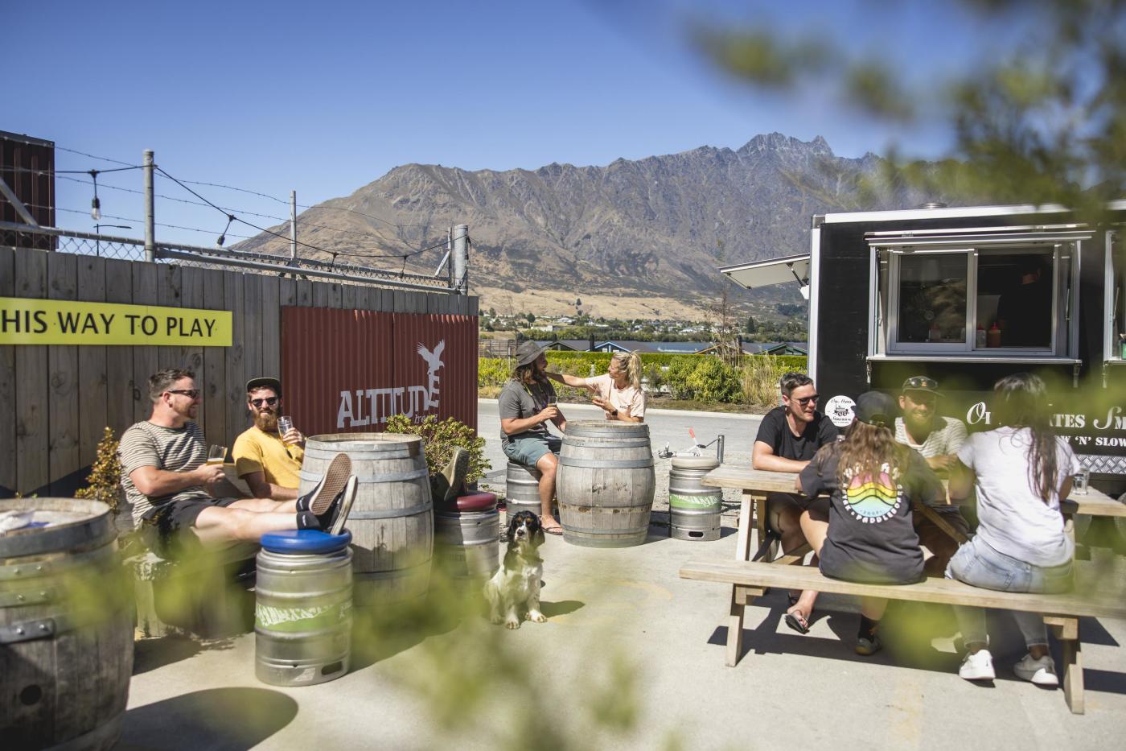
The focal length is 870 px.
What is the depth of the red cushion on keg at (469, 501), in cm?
548.6
